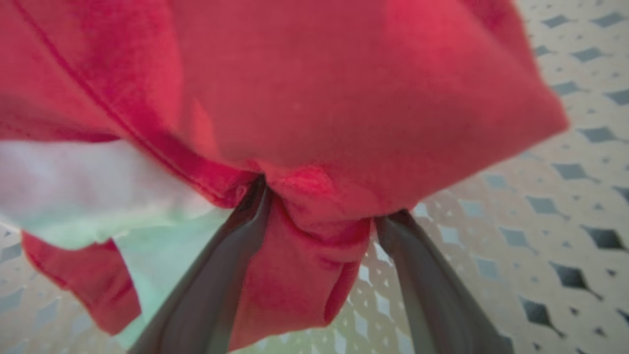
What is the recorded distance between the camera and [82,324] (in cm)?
17.9

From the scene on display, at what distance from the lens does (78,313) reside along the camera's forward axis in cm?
17.5

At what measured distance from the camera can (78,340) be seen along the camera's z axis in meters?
0.180
